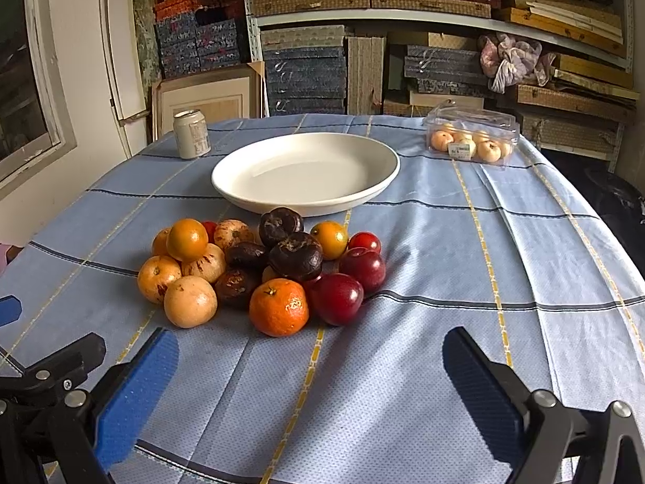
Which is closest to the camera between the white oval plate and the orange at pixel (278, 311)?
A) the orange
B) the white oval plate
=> A
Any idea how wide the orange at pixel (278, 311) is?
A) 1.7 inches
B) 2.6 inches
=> A
